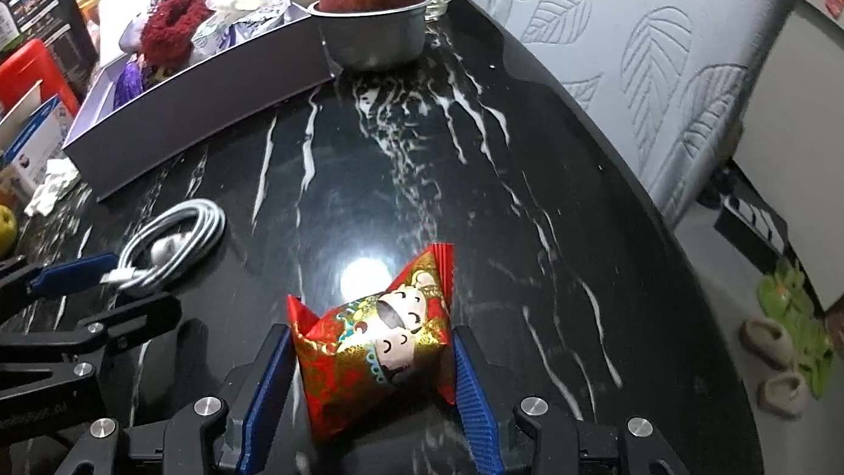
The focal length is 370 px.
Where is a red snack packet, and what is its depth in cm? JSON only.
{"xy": [356, 352], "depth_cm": 10.3}
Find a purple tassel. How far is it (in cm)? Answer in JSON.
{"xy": [128, 89], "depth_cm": 31.4}
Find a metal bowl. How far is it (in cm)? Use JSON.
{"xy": [390, 37], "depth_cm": 23.8}
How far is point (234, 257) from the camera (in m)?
0.182
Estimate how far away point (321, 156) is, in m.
0.221
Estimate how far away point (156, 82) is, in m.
0.329
